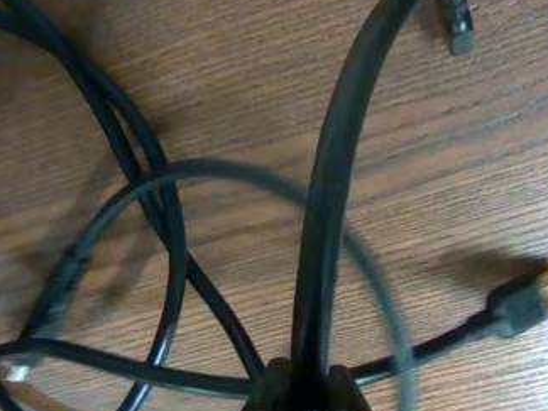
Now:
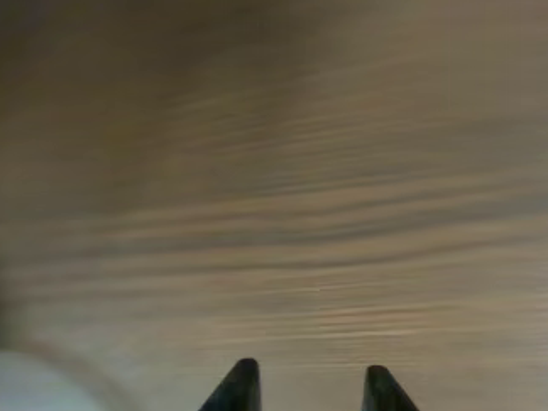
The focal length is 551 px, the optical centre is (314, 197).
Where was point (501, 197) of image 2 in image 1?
[461, 115]
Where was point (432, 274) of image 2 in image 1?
[403, 209]
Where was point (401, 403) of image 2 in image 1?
on the gripper
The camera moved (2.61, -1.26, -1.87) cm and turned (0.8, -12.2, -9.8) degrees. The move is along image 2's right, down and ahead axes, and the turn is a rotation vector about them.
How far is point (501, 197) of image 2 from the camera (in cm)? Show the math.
Same point in image 1: (461, 115)
Lens distortion: small
With the camera's turn undone = (461, 115) rotated by (-0.8, 12.2, 9.8) degrees = (608, 155)
Parallax in x = 608 - 501 = 107 px
Pixels from centre = 608 - 314 = 294 px
Depth = (focal length * move right - pixels from centre * move ahead) / parallax = (551 * 2.61 - 294 * (-1.87)) / 107 = (1438.11 - (-549.78)) / 107 = 1987.89 / 107 = 18.6 cm
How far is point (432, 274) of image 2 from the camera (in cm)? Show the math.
Same point in image 1: (403, 209)
Lens distortion: small
With the camera's turn undone = (403, 209) rotated by (-0.8, 12.2, 9.8) degrees = (525, 244)
Parallax in x = 525 - 432 = 93 px
Pixels from centre = 525 - 314 = 211 px
Depth = (focal length * move right - pixels from centre * move ahead) / parallax = (551 * 2.61 - 211 * (-1.87)) / 93 = (1438.11 - (-394.57)) / 93 = 1832.68 / 93 = 19.7 cm
